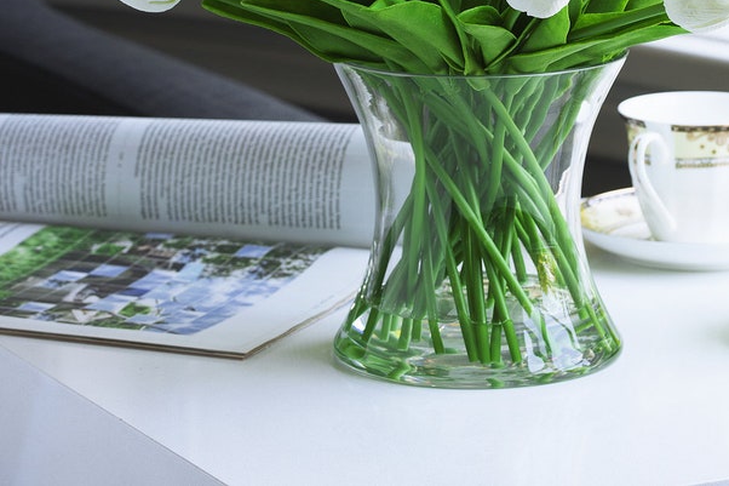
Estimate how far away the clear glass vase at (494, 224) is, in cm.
161.1
